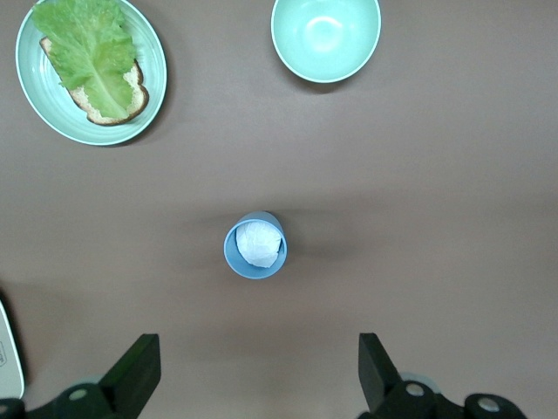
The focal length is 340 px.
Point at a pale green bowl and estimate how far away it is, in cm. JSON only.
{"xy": [324, 38], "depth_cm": 45.6}
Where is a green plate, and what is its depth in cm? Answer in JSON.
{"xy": [51, 100], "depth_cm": 46.9}
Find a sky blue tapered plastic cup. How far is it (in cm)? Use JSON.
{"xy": [237, 262], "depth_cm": 45.5}
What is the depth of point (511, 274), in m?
0.543
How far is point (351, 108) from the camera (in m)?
0.485
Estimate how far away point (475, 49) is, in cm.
46.7
